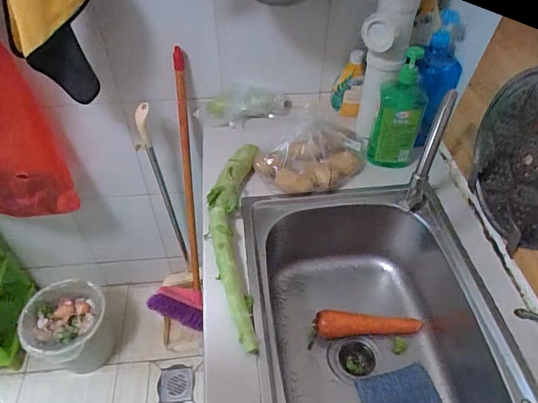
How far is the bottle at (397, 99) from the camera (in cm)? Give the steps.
Edges: (415, 46), (388, 167)
Actual span ~ 26.6 cm
Apparent span = sqrt((415 - 388)**2 + (167 - 46)**2) = 124 px
Focal length ~ 420 px
Depth = focal length * actual span / apparent span = 420 * 26.6 / 124 = 90.1 cm
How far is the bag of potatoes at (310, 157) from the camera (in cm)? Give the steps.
Edges: (268, 183), (357, 134)
Actual span ~ 22.3 cm
Apparent span = sqrt((357 - 268)**2 + (183 - 134)**2) = 102 px
Depth = focal length * actual span / apparent span = 420 * 22.3 / 102 = 91.8 cm
